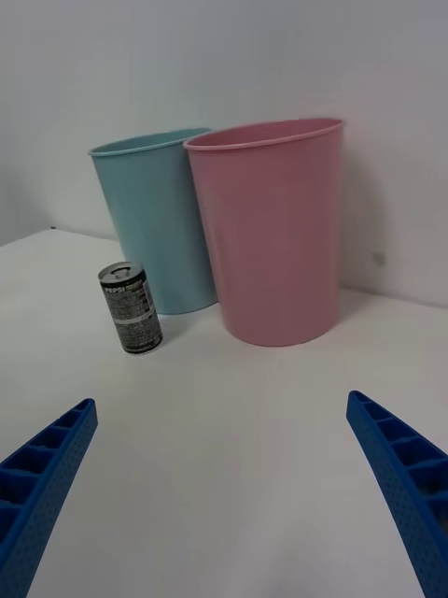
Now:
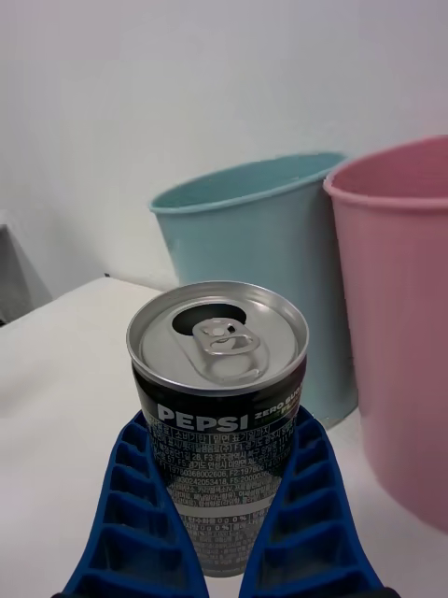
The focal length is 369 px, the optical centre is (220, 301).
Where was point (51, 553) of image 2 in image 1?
[16, 373]
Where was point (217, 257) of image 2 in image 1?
[127, 183]
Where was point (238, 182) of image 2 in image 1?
[151, 145]
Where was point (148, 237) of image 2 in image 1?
[89, 192]
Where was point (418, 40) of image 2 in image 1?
[251, 67]
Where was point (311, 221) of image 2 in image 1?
[181, 166]
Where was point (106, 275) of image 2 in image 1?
[52, 227]
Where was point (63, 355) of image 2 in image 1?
[16, 280]
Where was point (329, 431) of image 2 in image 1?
[202, 308]
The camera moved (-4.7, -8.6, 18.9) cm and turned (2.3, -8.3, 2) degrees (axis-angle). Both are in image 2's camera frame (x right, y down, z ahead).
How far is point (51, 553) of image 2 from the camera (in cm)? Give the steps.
Same point in image 1: (16, 373)
Lens distortion: too large to triangulate
Depth ≈ 29.0 cm
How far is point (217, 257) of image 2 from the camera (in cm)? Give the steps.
Same point in image 1: (127, 183)
Lens distortion: small
With the camera's turn undone = (127, 183) rotated by (-2.3, 8.3, -2) degrees = (179, 204)
Shift in y = 204 − 257 = -53 px
Pixels from centre = 204 − 301 = -97 px
Depth = (focal length × move down − pixels from centre × move ahead) / shift = (369 × (-8.6) − (-97) × 18.9) / (-53) = (-3173.4 − (-1833.3)) / (-53) = -1340.1 / (-53) = 25.3 cm
